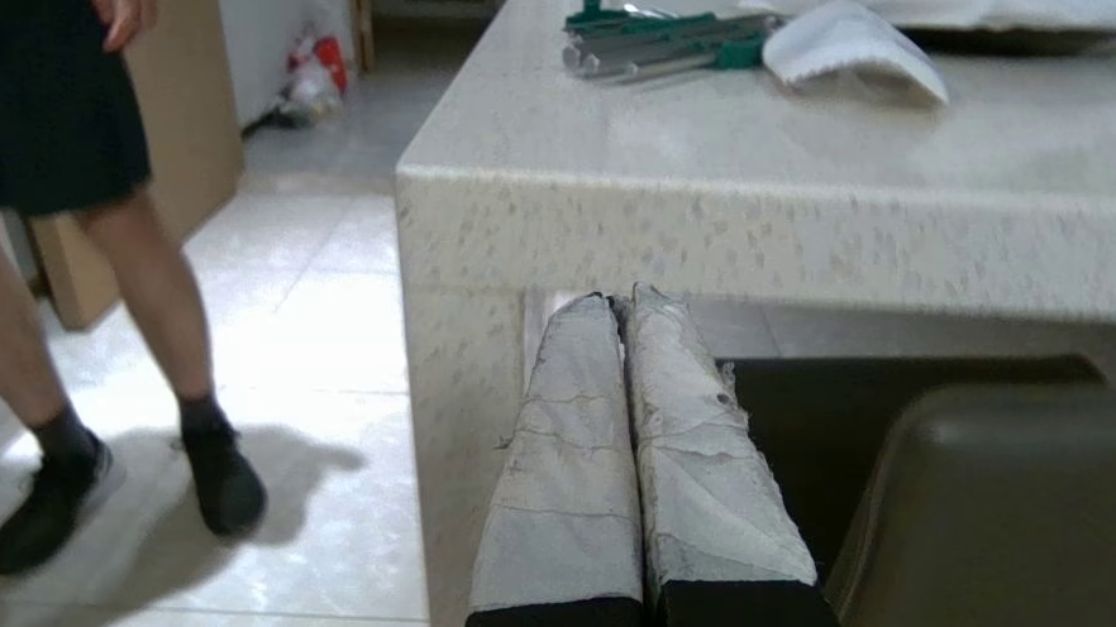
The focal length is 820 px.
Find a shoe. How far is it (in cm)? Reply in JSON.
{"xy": [32, 535], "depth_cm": 122.8}
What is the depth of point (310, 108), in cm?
349.6
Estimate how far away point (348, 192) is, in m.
2.66
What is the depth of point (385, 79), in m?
4.13
